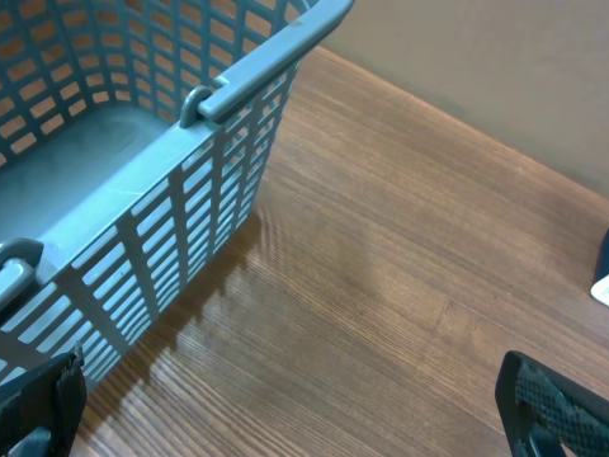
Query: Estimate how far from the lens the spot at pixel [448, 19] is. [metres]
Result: 0.547
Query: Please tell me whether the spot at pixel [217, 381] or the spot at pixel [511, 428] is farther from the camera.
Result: spot at pixel [217, 381]
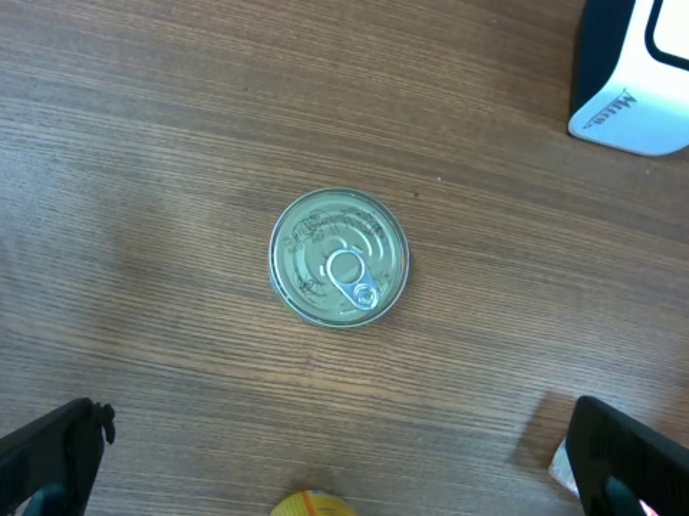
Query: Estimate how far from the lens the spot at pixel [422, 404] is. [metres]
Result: 0.275
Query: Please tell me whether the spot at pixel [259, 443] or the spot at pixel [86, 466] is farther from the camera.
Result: spot at pixel [259, 443]
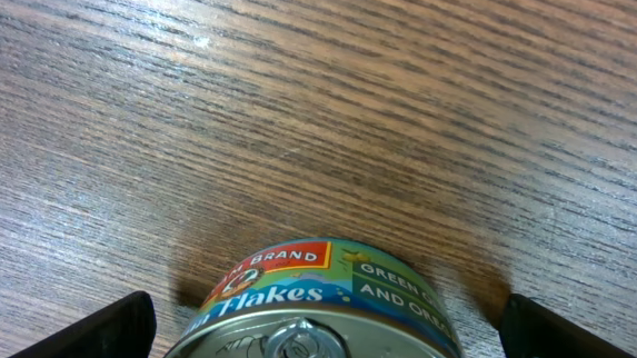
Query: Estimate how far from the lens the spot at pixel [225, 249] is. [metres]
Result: 0.099
